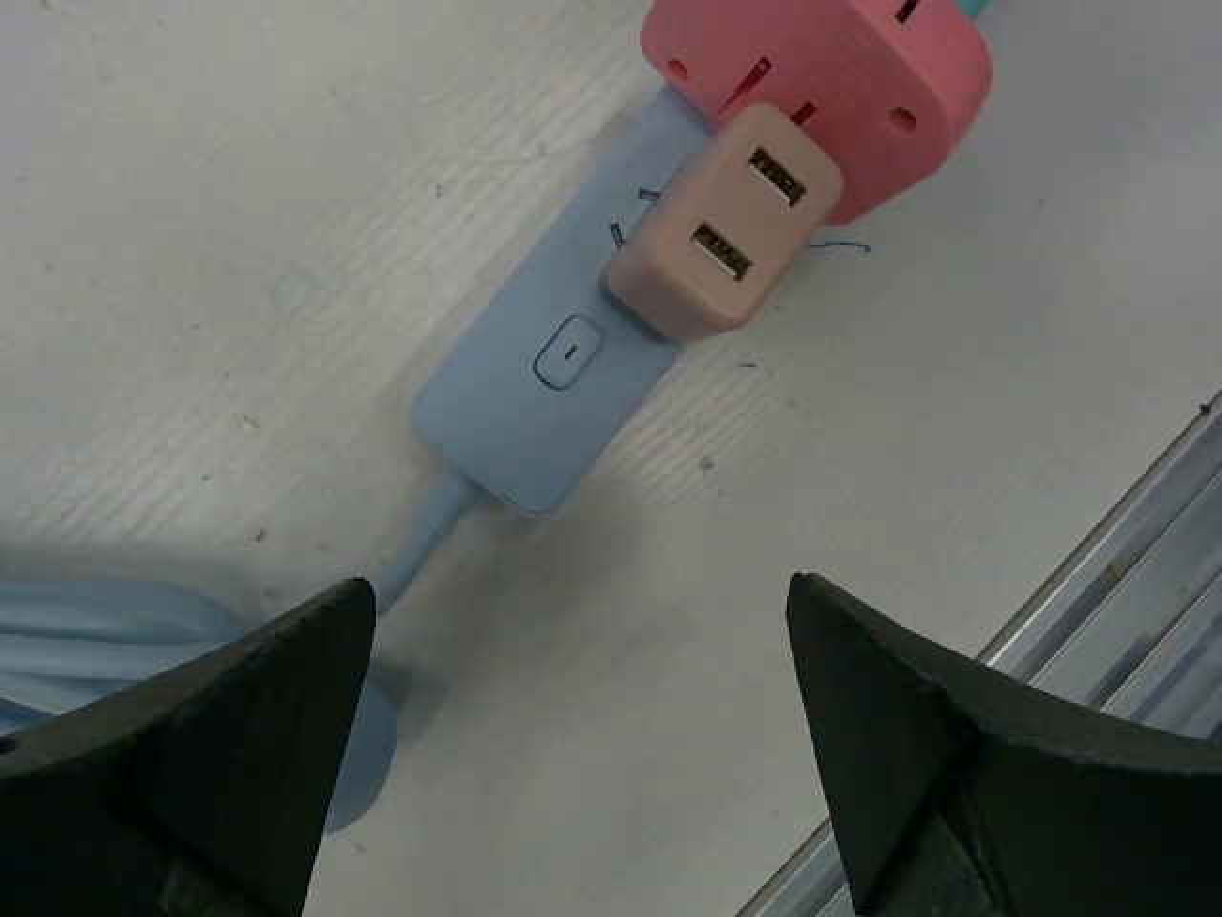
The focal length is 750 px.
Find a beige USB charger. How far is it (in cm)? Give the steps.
Position in the image: (726, 239)
Edge pixels: (654, 327), (800, 130)
Span in the image = √((800 − 654)² + (327 − 130)²) = 245 px
Physical span ≈ 4.8 cm
Depth = focal length × physical span / span in the image = 750 × 4.8 / 245 = 14.7 cm
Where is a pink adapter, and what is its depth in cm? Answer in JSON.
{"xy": [821, 77], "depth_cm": 14.1}
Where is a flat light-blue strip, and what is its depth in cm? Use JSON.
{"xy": [545, 373], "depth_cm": 18.8}
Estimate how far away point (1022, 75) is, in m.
0.23
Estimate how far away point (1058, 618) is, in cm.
25.0
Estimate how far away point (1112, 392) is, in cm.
24.8
